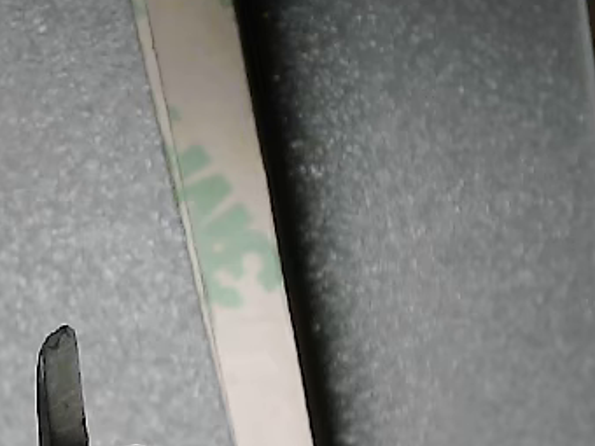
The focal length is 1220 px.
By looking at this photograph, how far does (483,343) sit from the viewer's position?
195 millimetres

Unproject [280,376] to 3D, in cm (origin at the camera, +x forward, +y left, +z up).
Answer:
(16.8, 0.2, -2.1)

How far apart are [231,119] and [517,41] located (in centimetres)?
4.8

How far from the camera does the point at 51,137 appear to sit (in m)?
0.18

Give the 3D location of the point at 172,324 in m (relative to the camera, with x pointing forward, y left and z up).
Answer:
(0.193, 0.020, -0.016)

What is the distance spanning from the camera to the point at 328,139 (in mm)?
181

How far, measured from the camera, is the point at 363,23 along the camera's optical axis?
174mm

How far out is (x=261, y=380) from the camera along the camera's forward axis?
169 mm

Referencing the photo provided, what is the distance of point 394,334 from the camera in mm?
194

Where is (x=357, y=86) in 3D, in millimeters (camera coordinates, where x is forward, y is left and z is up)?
(178, -9, 20)

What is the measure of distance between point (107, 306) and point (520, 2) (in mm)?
80

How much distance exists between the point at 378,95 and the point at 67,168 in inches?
1.91

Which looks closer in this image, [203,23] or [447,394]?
[203,23]

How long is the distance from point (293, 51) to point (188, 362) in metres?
0.06

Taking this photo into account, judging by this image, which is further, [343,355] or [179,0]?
[343,355]

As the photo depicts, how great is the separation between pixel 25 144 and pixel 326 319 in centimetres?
5.5

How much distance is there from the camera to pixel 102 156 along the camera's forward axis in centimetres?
18.2

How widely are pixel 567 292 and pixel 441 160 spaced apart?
0.103 ft

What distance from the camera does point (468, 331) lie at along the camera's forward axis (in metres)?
0.19

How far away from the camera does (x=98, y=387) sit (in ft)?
0.65
